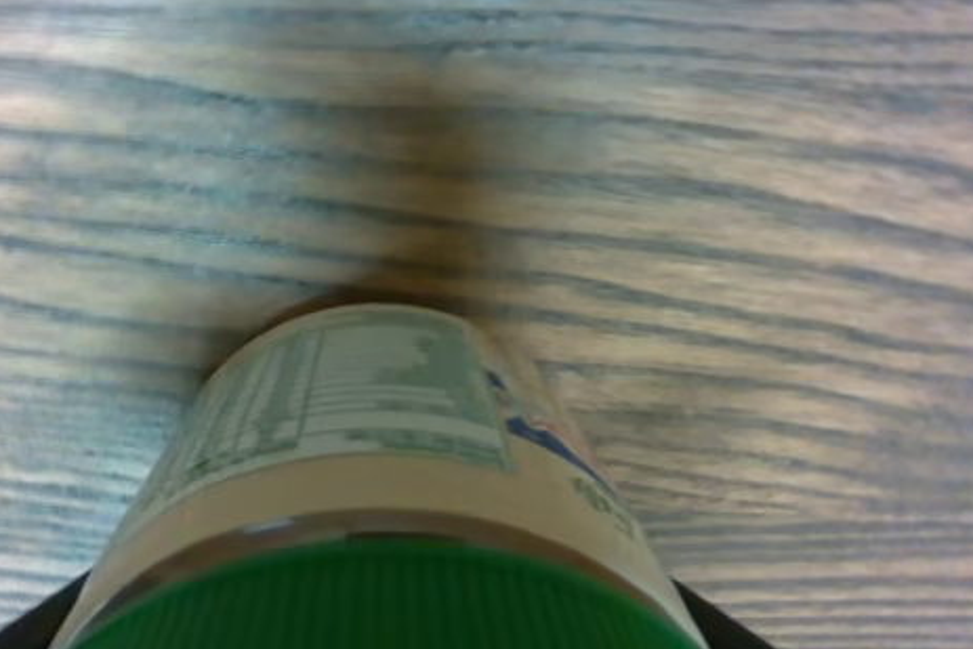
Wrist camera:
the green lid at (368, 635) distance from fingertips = 0.049 meters
